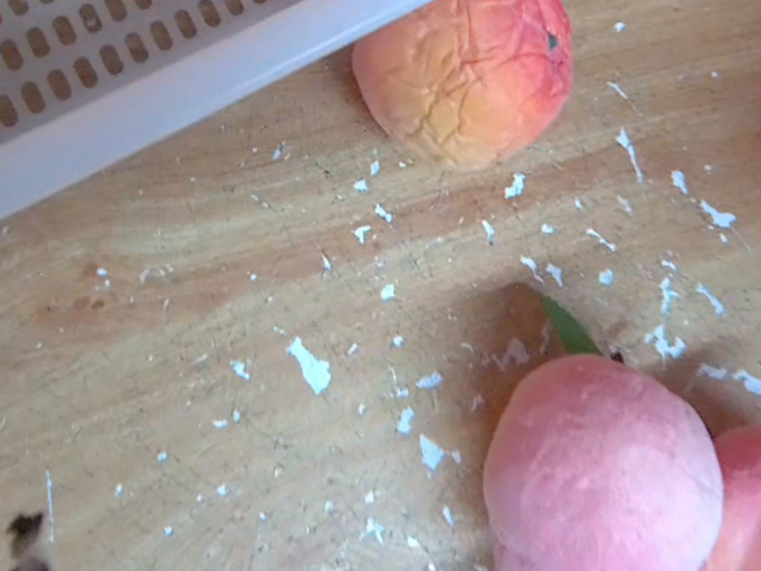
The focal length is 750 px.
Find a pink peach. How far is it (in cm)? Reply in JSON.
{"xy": [601, 458], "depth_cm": 21.4}
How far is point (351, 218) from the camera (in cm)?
28.2
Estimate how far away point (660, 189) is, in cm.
31.1
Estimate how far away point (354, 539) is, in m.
0.264
